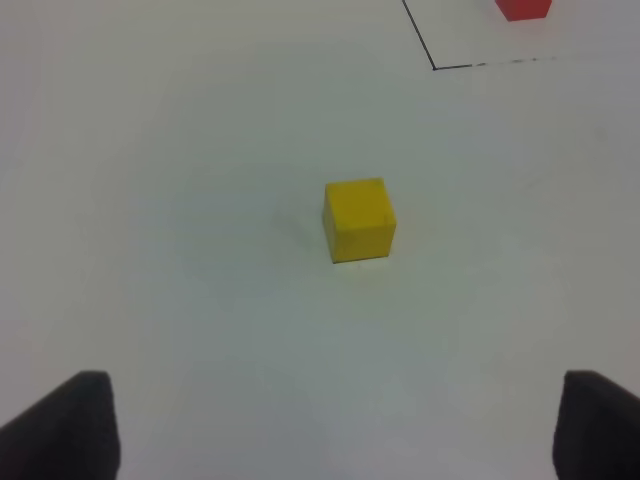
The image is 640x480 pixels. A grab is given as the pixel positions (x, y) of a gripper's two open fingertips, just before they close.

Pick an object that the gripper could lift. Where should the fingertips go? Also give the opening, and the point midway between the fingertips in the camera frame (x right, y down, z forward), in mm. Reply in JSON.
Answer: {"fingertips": [[311, 237], [400, 227]], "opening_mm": 61, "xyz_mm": [21, -7, 408]}

